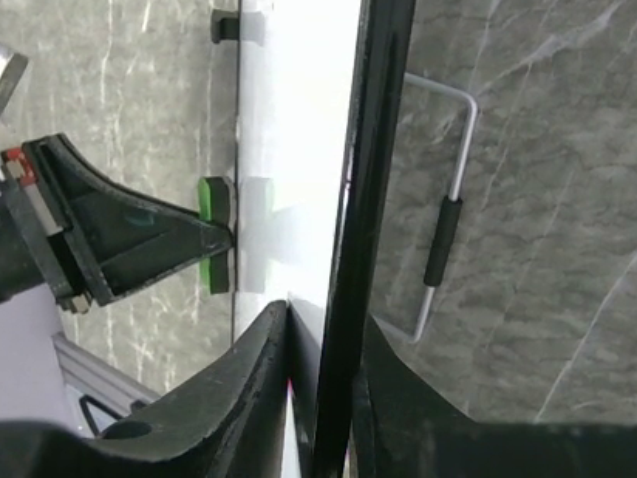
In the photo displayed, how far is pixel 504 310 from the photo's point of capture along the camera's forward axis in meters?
0.32

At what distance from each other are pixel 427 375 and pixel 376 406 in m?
0.30

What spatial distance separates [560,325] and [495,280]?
39 millimetres

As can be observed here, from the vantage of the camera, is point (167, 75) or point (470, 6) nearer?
point (470, 6)

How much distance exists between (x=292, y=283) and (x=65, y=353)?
75.0cm

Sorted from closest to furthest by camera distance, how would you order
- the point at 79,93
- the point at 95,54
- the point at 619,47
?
1. the point at 619,47
2. the point at 95,54
3. the point at 79,93

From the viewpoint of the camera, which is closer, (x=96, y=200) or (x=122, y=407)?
(x=96, y=200)

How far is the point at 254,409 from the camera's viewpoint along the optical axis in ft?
0.28

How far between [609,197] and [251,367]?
215mm

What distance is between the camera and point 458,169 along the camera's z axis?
30.7 centimetres

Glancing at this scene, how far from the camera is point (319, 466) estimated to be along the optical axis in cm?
10.9

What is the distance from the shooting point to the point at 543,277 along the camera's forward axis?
0.29 meters

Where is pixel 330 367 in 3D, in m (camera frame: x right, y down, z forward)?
(0.002, 0.021, 0.102)

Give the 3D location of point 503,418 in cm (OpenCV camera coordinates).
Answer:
(10.5, 10.2, 34.0)

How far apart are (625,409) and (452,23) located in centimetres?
20.3

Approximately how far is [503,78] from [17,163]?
0.25 meters

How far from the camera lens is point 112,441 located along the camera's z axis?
70 millimetres

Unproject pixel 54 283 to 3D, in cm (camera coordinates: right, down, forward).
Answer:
(-14.4, 2.5, 33.6)

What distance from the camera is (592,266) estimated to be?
275mm

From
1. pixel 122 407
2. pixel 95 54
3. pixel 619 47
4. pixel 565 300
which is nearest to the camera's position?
pixel 619 47

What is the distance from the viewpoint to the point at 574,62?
252mm

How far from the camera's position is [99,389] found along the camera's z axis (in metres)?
0.76

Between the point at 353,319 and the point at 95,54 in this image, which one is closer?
the point at 353,319
